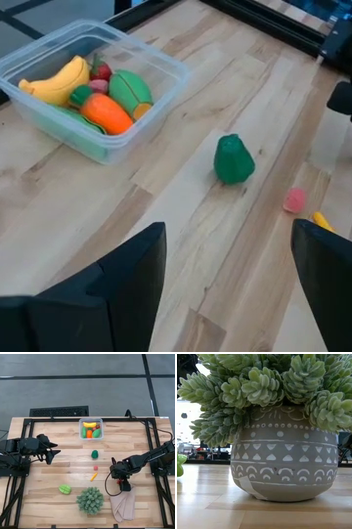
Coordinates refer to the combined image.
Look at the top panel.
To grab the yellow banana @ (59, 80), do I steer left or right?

It's left for the yellow banana @ (59, 80).

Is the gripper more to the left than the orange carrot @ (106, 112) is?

no

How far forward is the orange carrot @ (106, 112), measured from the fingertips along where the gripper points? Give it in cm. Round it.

Roughly 28 centimetres.

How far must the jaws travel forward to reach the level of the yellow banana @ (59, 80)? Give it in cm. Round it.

30 centimetres forward.

